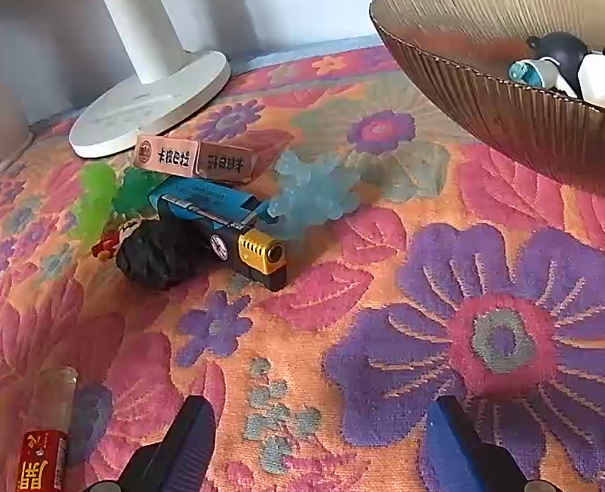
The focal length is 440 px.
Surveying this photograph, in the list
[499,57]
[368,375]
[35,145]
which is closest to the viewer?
[368,375]

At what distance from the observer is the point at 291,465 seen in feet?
0.402

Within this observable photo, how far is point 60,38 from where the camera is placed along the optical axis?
439 mm

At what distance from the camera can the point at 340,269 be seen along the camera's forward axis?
17.5 centimetres

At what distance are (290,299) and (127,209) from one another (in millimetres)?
123

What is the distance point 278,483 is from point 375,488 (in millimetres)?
30

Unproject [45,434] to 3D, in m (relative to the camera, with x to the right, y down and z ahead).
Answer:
(-0.103, 0.072, 0.141)

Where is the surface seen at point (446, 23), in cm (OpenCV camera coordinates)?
(9.2, -14.9, 25.2)

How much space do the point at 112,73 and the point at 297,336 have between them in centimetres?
45.9

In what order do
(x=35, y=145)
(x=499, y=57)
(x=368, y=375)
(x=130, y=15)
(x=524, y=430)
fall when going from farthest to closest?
1. (x=35, y=145)
2. (x=130, y=15)
3. (x=499, y=57)
4. (x=368, y=375)
5. (x=524, y=430)

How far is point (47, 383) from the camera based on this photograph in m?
0.172

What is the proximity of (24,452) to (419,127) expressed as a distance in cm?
25.0

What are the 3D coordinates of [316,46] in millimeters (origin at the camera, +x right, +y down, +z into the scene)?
(11, -178, 363)

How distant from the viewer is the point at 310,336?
0.156 meters

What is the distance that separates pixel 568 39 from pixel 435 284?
0.633 feet

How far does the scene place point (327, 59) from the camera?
32.7cm

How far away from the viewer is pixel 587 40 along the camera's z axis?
0.811 ft

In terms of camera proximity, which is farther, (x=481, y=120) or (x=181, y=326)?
(x=181, y=326)

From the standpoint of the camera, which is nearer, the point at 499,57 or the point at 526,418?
the point at 526,418

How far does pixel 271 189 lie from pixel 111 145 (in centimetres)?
16.3

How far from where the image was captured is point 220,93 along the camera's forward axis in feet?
1.116

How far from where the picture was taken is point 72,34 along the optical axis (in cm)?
43.4

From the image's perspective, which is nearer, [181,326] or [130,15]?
[181,326]
